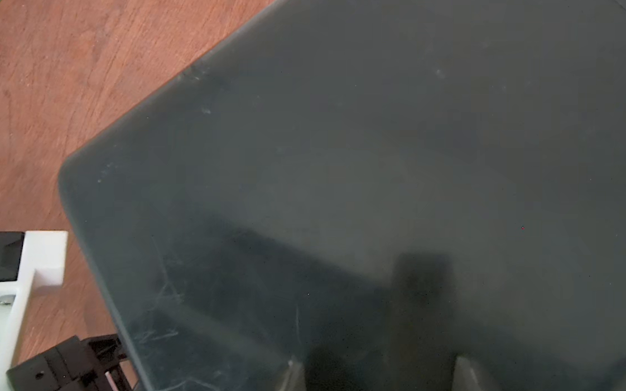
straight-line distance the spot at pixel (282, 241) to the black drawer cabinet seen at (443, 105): 0.068 m
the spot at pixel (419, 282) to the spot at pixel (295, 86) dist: 0.078 m
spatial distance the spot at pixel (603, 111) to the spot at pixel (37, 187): 0.441 m
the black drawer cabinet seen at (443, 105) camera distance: 0.122 m
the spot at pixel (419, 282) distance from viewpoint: 0.107 m
